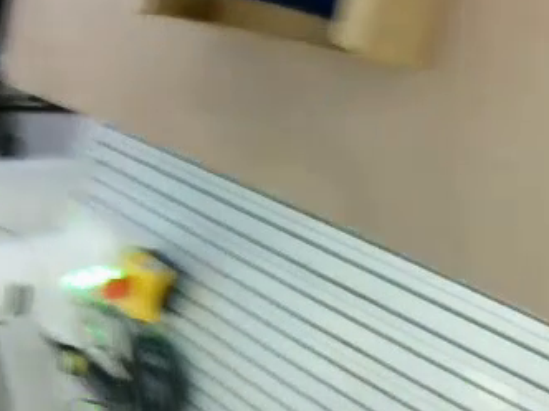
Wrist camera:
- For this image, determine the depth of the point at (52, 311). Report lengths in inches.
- 33.0 inches
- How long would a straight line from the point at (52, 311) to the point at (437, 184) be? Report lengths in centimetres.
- 63.5 centimetres
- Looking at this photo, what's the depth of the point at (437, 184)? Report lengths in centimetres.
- 42.0 centimetres
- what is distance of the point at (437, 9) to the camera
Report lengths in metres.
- 0.410 metres
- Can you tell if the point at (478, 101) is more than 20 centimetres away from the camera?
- yes
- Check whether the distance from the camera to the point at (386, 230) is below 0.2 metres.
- no
